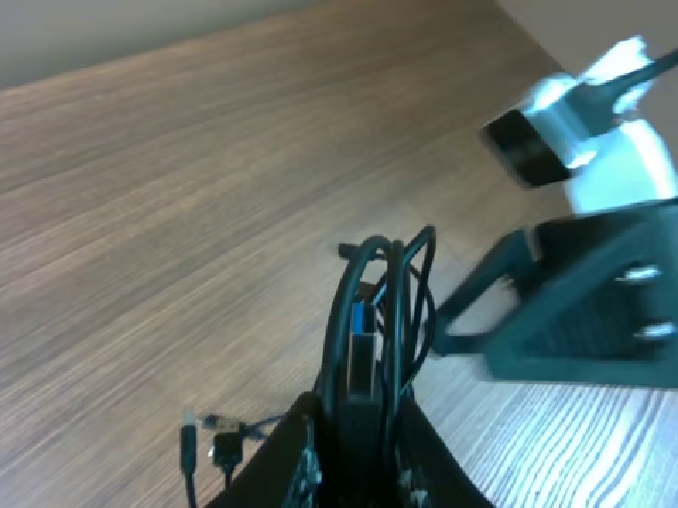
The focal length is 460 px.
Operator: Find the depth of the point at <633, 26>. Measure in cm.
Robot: 67.4cm.
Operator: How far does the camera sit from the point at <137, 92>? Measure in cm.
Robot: 45.3cm.
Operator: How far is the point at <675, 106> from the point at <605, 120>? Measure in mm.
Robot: 670mm.
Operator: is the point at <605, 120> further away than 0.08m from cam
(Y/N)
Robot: Y.
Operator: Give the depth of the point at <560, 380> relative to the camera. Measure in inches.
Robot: 6.3in.
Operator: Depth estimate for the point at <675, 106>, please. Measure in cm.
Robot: 68.5cm.
